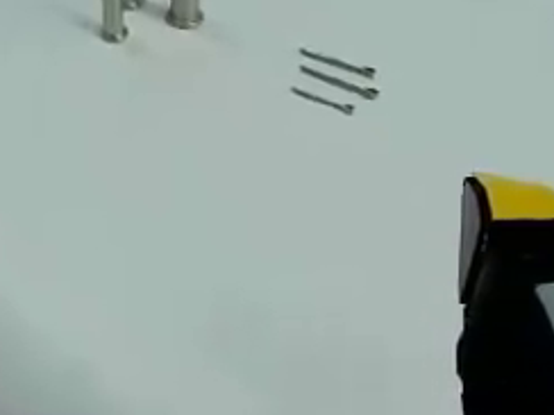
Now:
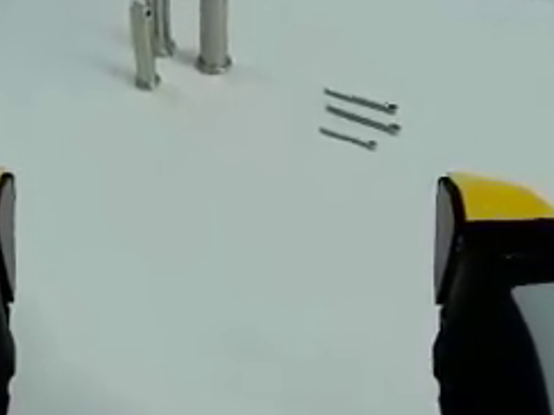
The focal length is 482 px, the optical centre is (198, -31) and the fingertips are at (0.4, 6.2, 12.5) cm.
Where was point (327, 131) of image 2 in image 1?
[301, 92]
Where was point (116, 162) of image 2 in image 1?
[81, 118]
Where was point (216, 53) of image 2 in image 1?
[188, 7]
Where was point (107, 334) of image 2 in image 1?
[71, 306]
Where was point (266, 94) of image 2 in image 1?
[239, 50]
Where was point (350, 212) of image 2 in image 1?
[326, 178]
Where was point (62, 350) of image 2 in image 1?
[27, 312]
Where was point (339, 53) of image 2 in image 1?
[316, 15]
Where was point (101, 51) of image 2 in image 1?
[68, 1]
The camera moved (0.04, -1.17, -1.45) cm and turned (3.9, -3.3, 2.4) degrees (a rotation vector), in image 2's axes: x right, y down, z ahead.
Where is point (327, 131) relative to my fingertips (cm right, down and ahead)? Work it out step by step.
Match in image 1: (301, 92)
Lens distortion: too large to triangulate
Estimated depth ~ 27.9 cm
Right of the camera ~ 8.0 cm
Down from the camera ~ 10.0 cm
From the fingertips = (right, down, depth) - fingertips = (8.0, 10.0, 27.9) - (0.4, 6.2, 12.5) = (7.6, 3.8, 15.4) cm
Would the fingertips close on that exact spot? no
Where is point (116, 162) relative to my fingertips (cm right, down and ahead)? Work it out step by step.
Match in image 1: (81, 118)
Lens distortion: too large to triangulate
Estimated depth ~ 26.0 cm
Right of the camera ~ -4.7 cm
Down from the camera ~ 11.1 cm
From the fingertips = (right, down, depth) - fingertips = (-4.7, 11.1, 26.0) - (0.4, 6.2, 12.5) = (-5.1, 4.9, 13.5) cm
Would the fingertips close on that exact spot? no
